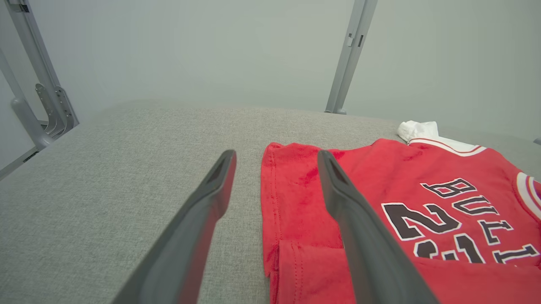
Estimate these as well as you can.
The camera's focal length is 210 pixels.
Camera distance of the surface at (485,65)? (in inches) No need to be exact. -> The depth is 27 in.
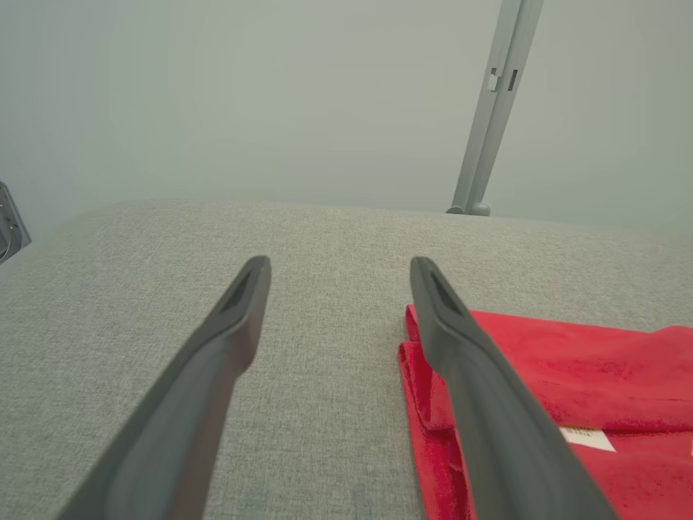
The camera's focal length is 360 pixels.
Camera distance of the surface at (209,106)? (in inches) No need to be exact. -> The depth is 25 in.
